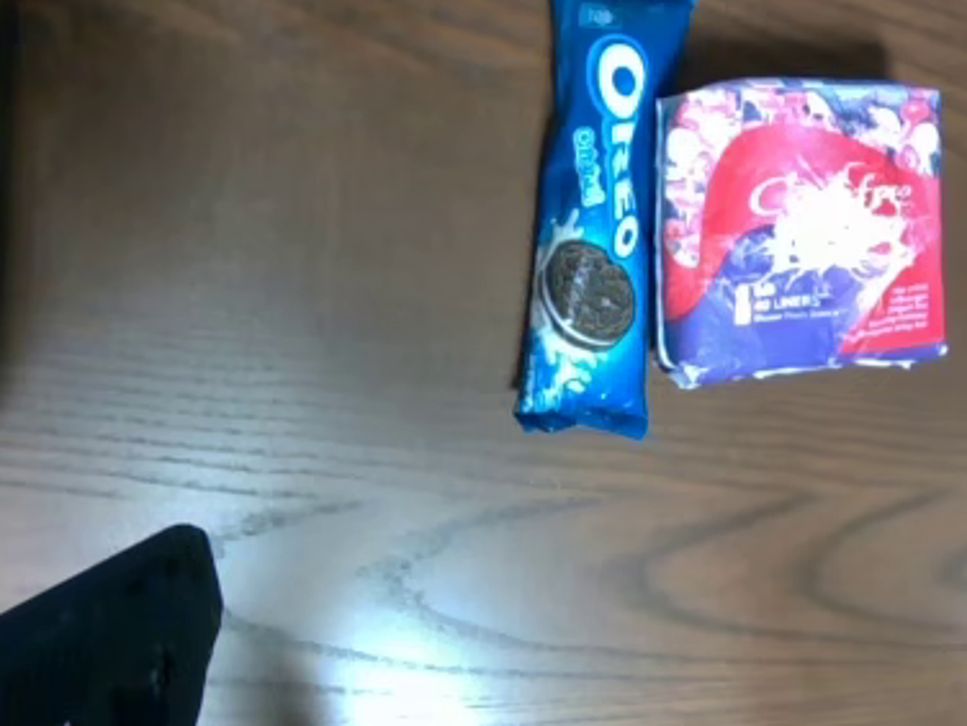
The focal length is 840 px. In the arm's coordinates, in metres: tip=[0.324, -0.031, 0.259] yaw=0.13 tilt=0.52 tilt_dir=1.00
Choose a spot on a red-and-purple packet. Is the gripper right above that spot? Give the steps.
Red-and-purple packet: at (798, 160)
Where the gripper would land: (383, 320)
Offset right in the picture ≈ 0.157 m
Offset up in the picture ≈ 0.066 m
Picture right, in the arm's axes = (cos(yaw), sin(yaw)) = (cos(0.13), sin(0.13)) = (0.992, 0.130)
Picture up, in the arm's axes = (-sin(yaw), cos(yaw)) = (-0.130, 0.992)
Move = offset right * picture right + offset up * picture up = 0.157 * (0.992, 0.130) + 0.066 * (-0.130, 0.992) = (0.147, 0.086) m
New position = tip + move = (0.324, -0.031) + (0.147, 0.086) = (0.471, 0.055) m
Length of the move = sqrt(0.147^2 + 0.086^2) = 0.170 m
Lined up (within 0.02 m)? 0.170 >= 0.02, so no
